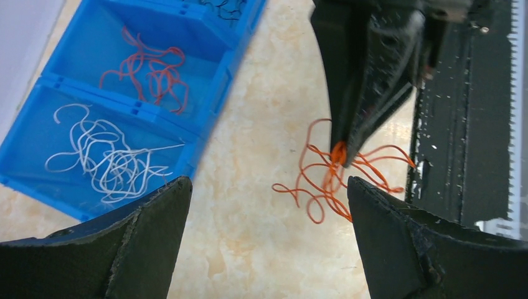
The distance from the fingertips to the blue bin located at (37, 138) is 41.8 cm.
